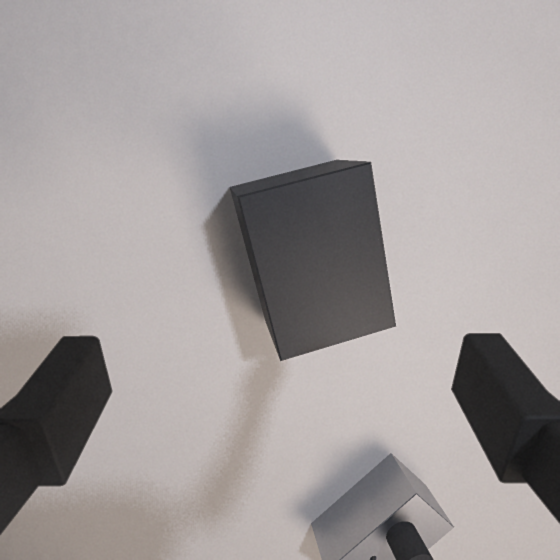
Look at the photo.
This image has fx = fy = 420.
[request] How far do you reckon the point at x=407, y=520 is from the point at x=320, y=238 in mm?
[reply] 203 mm
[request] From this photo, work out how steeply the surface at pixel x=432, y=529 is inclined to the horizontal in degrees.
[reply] 0 degrees
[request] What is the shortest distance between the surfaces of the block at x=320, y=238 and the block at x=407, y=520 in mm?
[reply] 126 mm
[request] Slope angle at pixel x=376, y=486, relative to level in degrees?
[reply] 90 degrees
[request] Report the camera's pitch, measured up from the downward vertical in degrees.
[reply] 20 degrees
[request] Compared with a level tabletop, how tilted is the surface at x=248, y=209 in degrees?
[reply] 1 degree
